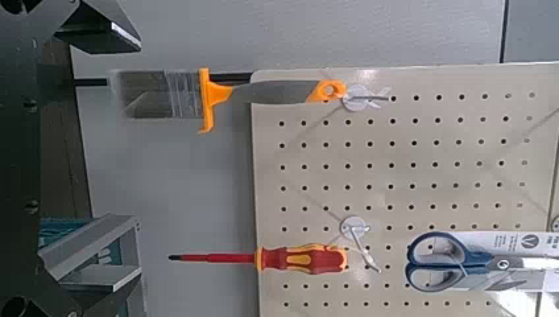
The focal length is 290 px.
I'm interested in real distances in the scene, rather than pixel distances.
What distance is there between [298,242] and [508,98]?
0.33m

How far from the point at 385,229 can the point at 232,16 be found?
355 millimetres

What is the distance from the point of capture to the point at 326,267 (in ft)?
1.00

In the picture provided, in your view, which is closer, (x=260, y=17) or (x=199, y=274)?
(x=260, y=17)

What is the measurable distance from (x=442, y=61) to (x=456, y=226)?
226mm

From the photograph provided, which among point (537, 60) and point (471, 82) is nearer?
point (471, 82)

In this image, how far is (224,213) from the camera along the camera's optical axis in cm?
42.9

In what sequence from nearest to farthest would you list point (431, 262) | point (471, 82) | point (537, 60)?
point (431, 262) < point (471, 82) < point (537, 60)

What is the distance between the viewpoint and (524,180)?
14.82 inches

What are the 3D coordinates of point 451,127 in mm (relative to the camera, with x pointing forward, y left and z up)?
(369, -221, 45)

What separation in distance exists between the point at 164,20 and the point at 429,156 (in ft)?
1.30

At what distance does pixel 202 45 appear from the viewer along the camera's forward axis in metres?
0.39

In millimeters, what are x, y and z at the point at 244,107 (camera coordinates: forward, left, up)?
(399, 51, 76)

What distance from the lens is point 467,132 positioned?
1.211ft

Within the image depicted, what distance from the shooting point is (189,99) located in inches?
10.63

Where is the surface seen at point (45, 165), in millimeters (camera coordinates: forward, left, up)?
(364, 303, -5)

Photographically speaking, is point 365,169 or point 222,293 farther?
point 222,293

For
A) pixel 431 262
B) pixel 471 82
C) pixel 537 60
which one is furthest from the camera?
pixel 537 60

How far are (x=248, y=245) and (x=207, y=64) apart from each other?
269 millimetres

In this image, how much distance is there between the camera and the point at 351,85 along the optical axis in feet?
1.20

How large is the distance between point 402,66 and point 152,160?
0.37 metres

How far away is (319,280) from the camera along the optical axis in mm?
409

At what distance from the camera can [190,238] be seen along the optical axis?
437mm
